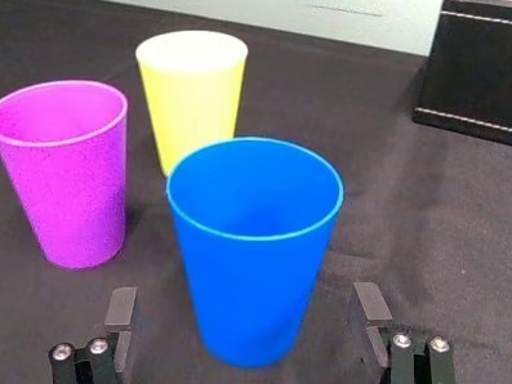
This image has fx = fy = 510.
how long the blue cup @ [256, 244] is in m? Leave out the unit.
0.091
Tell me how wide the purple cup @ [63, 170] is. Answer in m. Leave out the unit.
0.053
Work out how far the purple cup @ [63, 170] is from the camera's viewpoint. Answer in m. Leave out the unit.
0.216
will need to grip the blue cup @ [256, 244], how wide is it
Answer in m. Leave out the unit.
0.054
